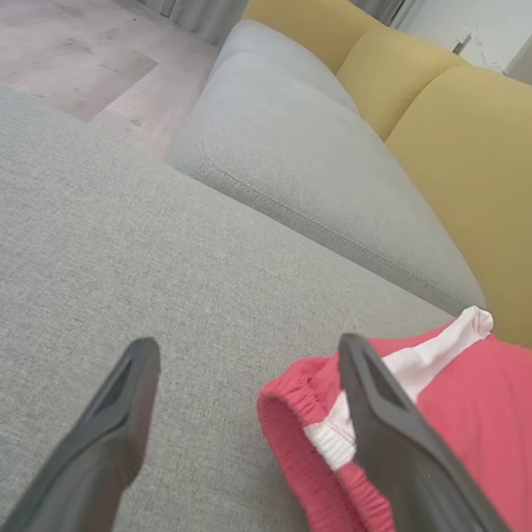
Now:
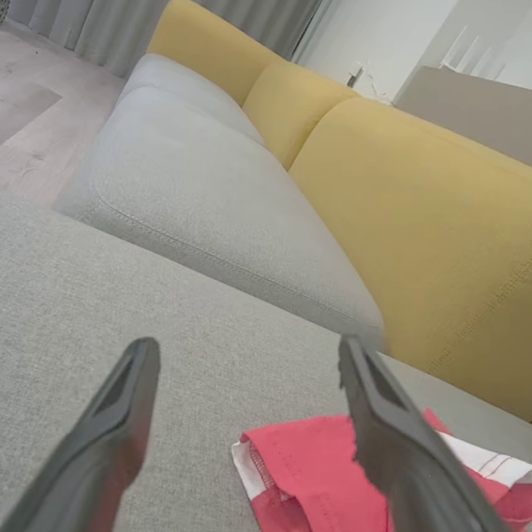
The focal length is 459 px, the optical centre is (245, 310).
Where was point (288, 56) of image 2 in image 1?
[388, 21]
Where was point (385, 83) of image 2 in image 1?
[496, 50]
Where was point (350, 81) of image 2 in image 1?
[457, 47]
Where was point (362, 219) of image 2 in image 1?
[466, 196]
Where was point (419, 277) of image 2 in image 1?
[529, 260]
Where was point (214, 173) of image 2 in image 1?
[317, 140]
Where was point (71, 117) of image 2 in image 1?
[166, 84]
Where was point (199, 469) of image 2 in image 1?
hidden
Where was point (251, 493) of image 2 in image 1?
hidden
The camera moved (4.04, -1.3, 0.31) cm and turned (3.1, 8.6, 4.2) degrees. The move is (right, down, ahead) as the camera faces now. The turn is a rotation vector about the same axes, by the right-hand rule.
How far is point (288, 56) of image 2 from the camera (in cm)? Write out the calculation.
Same point in image 1: (388, 21)
Lens distortion: small
Without the rotation = (388, 21) rotated by (-3.1, -8.6, -4.2) degrees = (293, 56)
Disparity in x = 293 - 288 = 5 px, too small to triangulate
Estimated depth ~ 346.6 cm
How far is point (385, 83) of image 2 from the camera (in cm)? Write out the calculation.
Same point in image 1: (496, 50)
Lens distortion: too large to triangulate
Estimated depth ~ 195.1 cm
